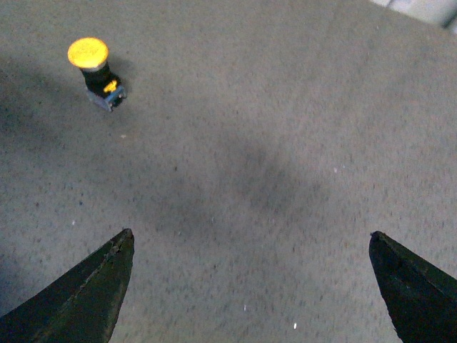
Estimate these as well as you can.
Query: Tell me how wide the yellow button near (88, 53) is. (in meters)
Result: 0.037 m
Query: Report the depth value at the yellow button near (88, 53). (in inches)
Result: 10.8 in
